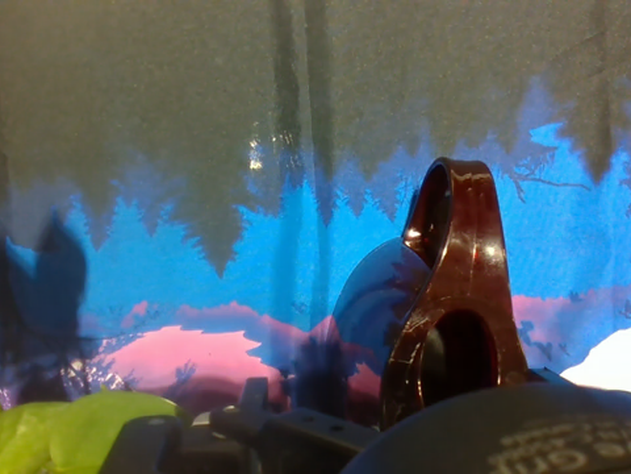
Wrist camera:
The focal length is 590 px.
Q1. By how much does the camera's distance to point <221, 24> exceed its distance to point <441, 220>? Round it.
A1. Point <221, 24> sits deeper in the scene than point <441, 220>, by 6 cm.

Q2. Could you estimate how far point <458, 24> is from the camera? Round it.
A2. Measured from the camera, point <458, 24> is 42 cm away.

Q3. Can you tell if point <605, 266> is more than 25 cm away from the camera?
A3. yes

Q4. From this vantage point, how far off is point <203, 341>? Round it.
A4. Measured from the camera, point <203, 341> is 42 cm away.

